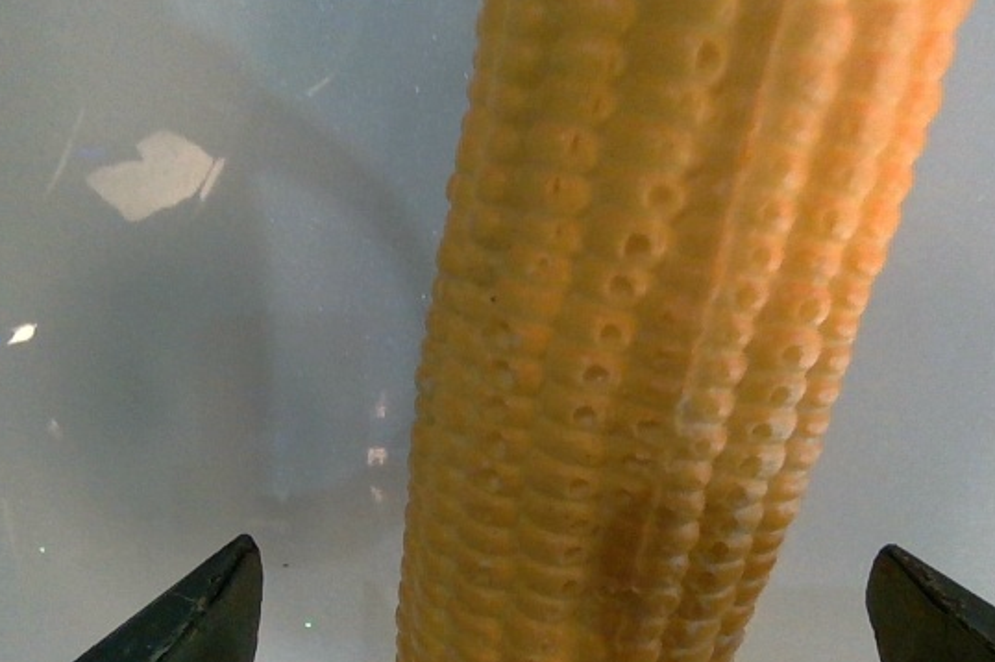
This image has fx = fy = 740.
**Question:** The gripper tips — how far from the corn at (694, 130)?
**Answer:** Around 5.9 cm

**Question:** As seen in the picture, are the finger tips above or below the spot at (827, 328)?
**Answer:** Below

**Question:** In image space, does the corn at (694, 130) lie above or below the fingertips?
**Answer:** Above

